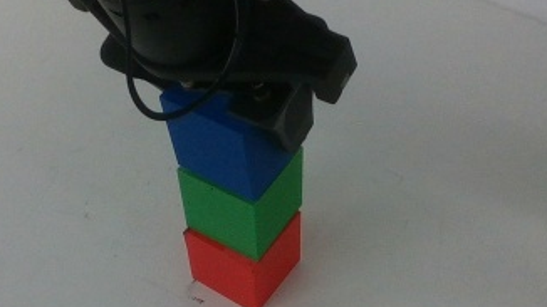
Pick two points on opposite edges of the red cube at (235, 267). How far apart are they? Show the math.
Actual size ≈ 6.9 cm
Endpoints: (191, 275), (299, 258)
Apparent size = √((299 − 191)² + (275 − 258)²) = 109 px
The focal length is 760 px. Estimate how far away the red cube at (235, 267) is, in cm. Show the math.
Distance from the camera = focal length × actual size / apparent size = 760 × 6.9 / 109 = 48.1 cm
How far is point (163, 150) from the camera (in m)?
0.555
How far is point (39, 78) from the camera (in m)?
0.604
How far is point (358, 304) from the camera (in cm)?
47.5
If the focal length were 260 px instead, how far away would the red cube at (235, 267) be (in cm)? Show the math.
Distance from the camera = focal length × actual size / apparent size = 260 × 6.9 / 109 = 16.5 cm
